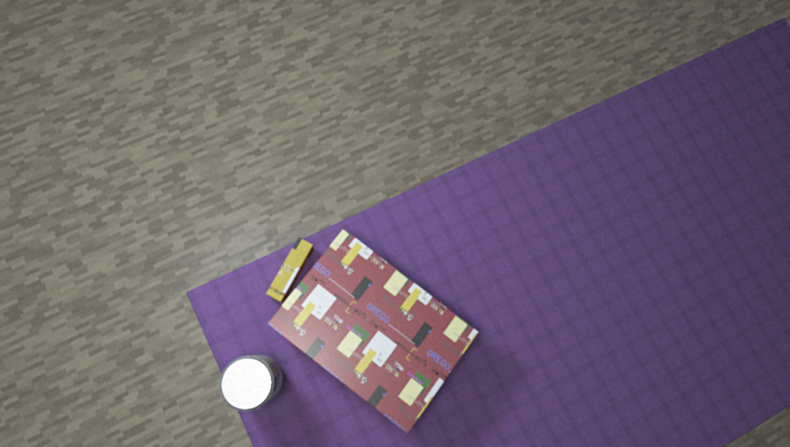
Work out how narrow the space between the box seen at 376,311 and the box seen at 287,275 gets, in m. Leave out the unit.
0.01

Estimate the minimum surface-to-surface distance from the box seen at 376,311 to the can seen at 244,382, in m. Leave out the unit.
0.04

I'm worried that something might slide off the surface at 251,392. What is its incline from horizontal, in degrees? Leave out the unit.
0

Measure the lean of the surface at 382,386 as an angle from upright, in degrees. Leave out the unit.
90

